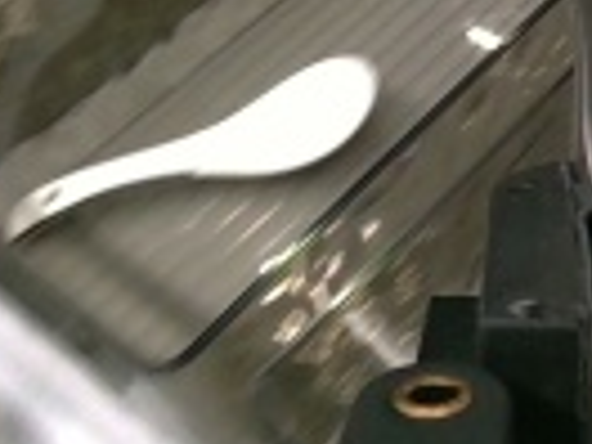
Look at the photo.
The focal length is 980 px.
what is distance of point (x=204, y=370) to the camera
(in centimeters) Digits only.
23.8
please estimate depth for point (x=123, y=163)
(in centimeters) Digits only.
36.0
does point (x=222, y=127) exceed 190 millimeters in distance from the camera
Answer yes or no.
Yes.
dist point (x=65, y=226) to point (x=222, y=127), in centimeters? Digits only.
6.4
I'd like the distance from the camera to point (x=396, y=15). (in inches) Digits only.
15.5
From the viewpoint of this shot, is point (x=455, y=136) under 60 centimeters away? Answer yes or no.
Yes.
